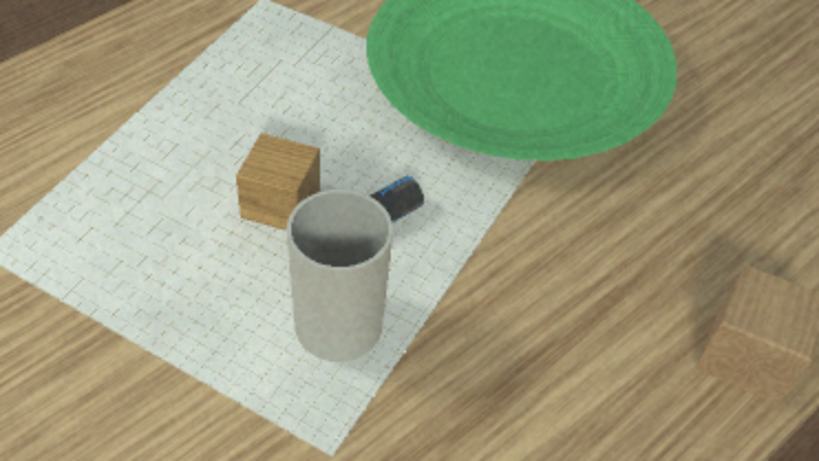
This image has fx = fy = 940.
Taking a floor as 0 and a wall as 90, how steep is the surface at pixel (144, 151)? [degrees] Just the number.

0

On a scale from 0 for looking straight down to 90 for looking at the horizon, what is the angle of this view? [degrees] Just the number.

40

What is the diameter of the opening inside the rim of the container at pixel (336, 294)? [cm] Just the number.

4.7

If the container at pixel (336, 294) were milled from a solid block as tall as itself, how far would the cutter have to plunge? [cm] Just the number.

8.1

